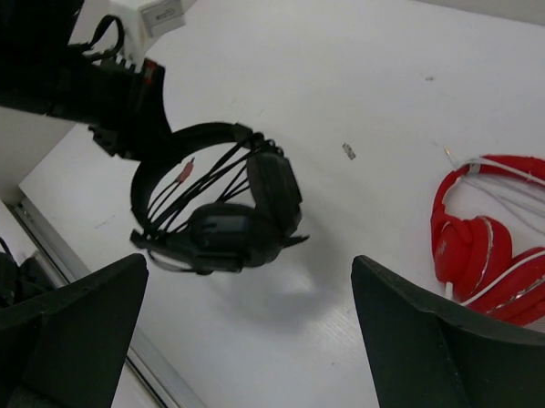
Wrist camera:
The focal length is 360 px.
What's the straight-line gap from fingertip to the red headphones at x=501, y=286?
289 millimeters

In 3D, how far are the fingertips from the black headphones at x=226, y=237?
159 millimeters

